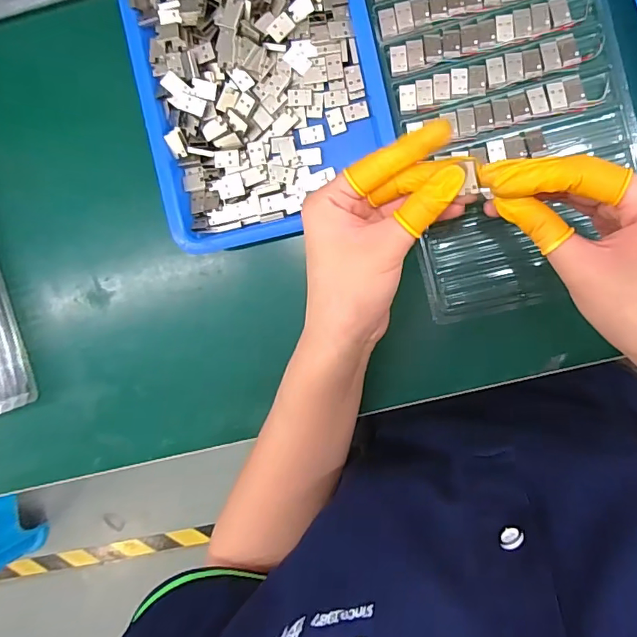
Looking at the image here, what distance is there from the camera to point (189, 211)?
0.355m

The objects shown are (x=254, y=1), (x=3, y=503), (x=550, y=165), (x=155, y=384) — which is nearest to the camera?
(x=550, y=165)

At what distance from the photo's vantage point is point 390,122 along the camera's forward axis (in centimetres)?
29.6

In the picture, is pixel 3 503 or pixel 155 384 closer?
pixel 155 384

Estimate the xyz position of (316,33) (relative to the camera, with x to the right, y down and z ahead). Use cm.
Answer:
(-0.1, -20.4, 30.5)

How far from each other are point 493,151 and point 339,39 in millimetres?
133

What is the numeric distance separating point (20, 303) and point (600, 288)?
17.56 inches

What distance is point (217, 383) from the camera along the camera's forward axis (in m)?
0.399

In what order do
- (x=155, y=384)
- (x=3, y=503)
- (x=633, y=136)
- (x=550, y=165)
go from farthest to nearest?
(x=3, y=503) → (x=155, y=384) → (x=633, y=136) → (x=550, y=165)

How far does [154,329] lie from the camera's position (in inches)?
15.85

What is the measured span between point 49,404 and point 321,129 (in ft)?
1.060

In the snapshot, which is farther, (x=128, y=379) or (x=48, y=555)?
(x=48, y=555)

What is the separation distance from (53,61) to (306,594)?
1.461 feet

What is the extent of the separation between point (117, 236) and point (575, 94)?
370mm

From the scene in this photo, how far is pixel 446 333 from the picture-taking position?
330 millimetres

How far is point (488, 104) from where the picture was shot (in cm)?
28.9

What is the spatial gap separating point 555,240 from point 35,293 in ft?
1.358

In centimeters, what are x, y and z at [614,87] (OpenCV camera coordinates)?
(20.0, -15.6, 26.4)

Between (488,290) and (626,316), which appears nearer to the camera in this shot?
(626,316)

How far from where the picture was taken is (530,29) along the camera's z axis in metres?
0.271

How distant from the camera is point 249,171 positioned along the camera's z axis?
338mm

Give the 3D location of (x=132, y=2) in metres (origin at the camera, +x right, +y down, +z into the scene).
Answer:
(-0.131, -0.230, 0.328)

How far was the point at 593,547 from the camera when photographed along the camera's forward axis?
7.51 inches
